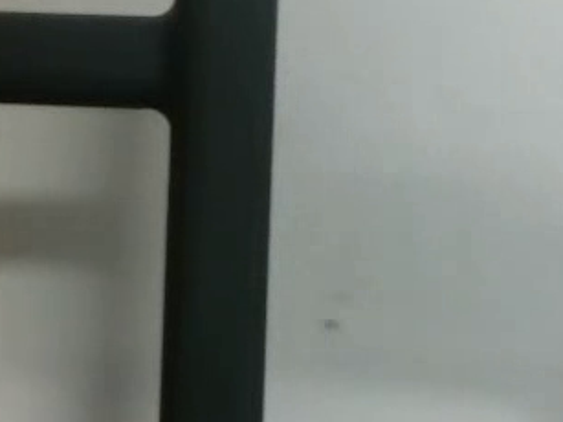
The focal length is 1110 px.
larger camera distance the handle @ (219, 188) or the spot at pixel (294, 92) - The spot at pixel (294, 92)
